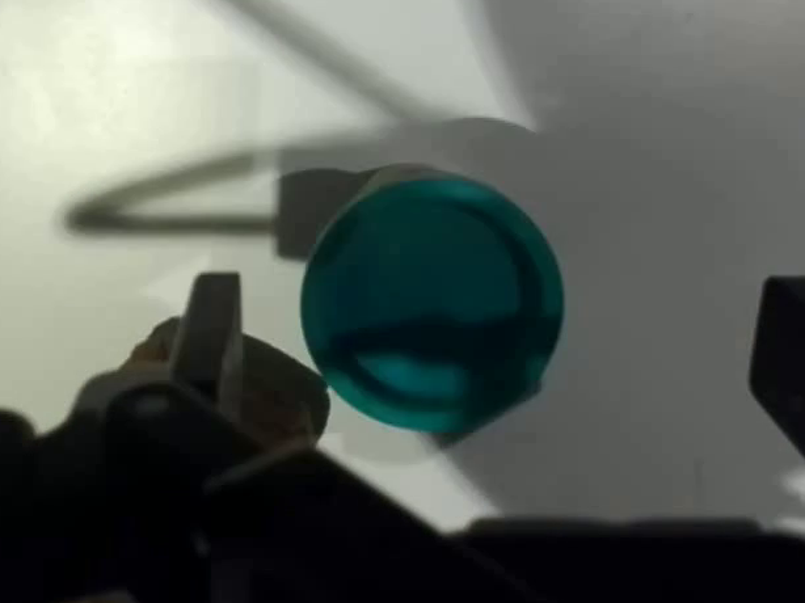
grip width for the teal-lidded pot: 0.050 m
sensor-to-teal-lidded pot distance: 0.187 m
